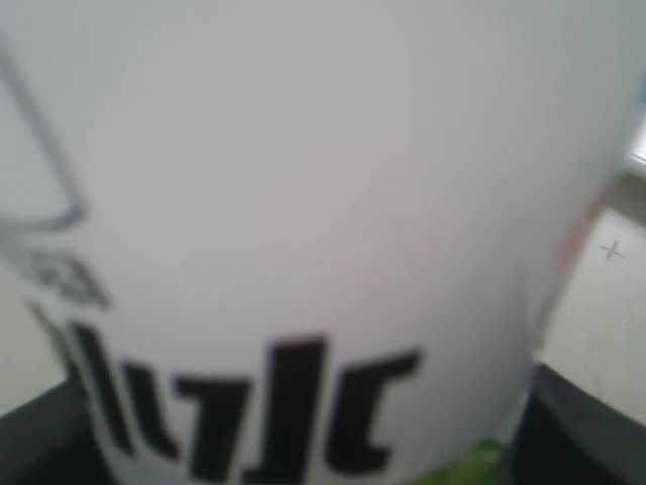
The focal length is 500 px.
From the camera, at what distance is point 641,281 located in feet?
0.517

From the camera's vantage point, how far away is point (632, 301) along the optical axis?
153 mm

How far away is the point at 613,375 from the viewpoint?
0.137 m

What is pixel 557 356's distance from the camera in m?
0.144

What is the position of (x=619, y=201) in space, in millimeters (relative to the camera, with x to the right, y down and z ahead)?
(109, -7, 184)

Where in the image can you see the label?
[302, 253]

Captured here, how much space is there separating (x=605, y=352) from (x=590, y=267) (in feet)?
0.107

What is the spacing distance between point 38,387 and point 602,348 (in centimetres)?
18.2

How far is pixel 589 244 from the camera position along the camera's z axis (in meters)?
0.172

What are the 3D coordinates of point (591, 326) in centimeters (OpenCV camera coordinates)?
(8.1, 3.2, 14.9)

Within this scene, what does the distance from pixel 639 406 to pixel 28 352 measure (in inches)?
7.87

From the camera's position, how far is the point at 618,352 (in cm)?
14.2

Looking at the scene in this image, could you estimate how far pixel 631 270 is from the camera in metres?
0.161

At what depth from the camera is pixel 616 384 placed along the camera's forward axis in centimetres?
13.5
